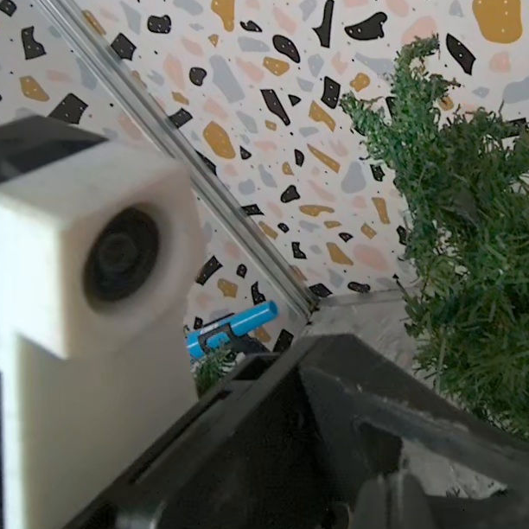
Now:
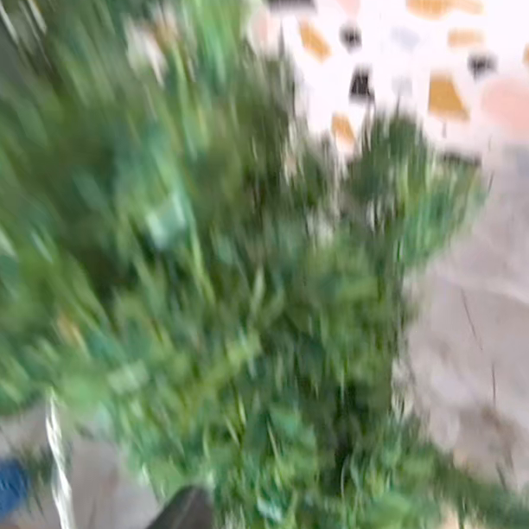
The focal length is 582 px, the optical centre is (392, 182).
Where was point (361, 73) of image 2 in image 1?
out of view
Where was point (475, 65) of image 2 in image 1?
out of view
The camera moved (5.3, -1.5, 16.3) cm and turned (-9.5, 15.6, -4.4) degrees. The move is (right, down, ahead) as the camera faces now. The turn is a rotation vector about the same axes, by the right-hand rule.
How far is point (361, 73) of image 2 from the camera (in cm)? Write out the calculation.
In image 1: out of view, so can't triangulate
Estimated depth ~ 56.0 cm
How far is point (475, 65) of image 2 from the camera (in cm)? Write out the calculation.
In image 1: out of view, so can't triangulate
Estimated depth ~ 51.6 cm
